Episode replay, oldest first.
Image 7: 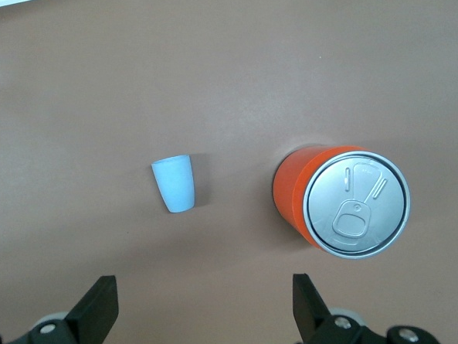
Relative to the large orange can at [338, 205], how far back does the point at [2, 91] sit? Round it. Around 0.15 meters deeper.
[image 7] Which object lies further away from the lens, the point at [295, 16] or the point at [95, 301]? That's the point at [295, 16].
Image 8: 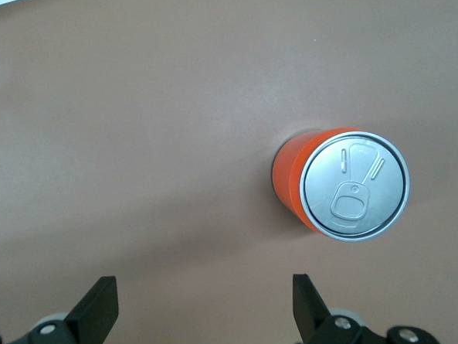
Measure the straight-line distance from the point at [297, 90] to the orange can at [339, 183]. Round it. approx 0.26 meters
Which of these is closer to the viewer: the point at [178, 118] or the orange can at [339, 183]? The orange can at [339, 183] is nearer.
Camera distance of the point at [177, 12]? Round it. 0.60 meters from the camera.
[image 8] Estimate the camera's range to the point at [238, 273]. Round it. Maybe 0.66 meters.
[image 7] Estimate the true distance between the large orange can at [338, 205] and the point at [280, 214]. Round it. I get 0.21 meters.
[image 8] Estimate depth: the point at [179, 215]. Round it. Estimated at 0.65 meters.
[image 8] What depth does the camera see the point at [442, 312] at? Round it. Roughly 0.68 meters from the viewpoint.
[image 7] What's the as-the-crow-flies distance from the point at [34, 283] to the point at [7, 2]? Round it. Roughly 0.58 meters.
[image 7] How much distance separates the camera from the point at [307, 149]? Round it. About 0.59 meters from the camera.
